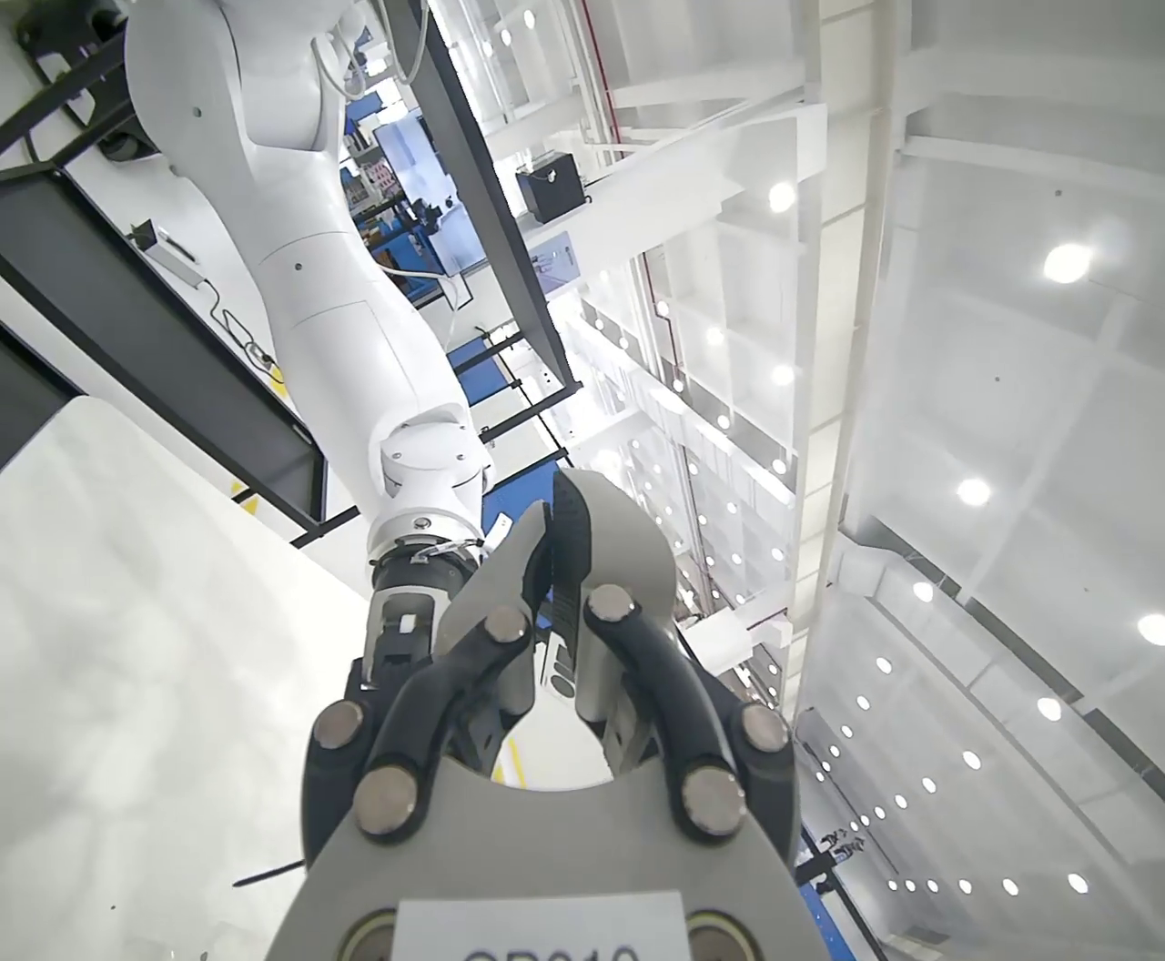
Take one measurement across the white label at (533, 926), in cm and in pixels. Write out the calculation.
Real span ≈ 3.2 cm
Edge pixels: (396, 926), (685, 926)
Apparent span = 685 − 396 = 289 px
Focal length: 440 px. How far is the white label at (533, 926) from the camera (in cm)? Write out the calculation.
Distance = focal length × real span / apparent span = 440 × 3.2 / 289 = 4.9 cm
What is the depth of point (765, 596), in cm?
524.8
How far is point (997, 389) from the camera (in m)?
2.35
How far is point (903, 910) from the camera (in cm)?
465.8
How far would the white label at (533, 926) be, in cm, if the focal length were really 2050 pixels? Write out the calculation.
Distance = focal length × real span / apparent span = 2050 × 3.2 / 289 = 22.7 cm
